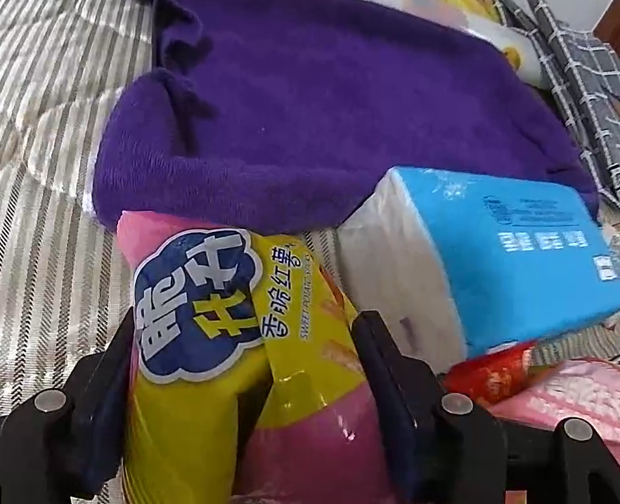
Work out how far the point at [519, 114] is from the camera's viewpoint.
A. 11.8 cm
B. 17.0 cm
C. 35.4 cm
D. 24.5 cm
-> C
If you measured straight from the point at [519, 114] to the point at [336, 321] with a ruler, what would you get?
A. 16.0 cm
B. 34.5 cm
C. 23.5 cm
D. 10.9 cm
-> B
Work out how far the point at [582, 351] is from the point at [508, 269].
A. 4.0 cm
B. 6.2 cm
C. 9.6 cm
D. 15.0 cm
-> D
How far away does the point at [582, 351] sit from the point where this was shot?
A. 115.7 cm
B. 25.1 cm
C. 53.9 cm
D. 248.4 cm
-> B
What depth would a depth sensor at the camera report for the point at [130, 437]?
A. 3.7 cm
B. 1.7 cm
C. 0.8 cm
D. 8.0 cm
-> D
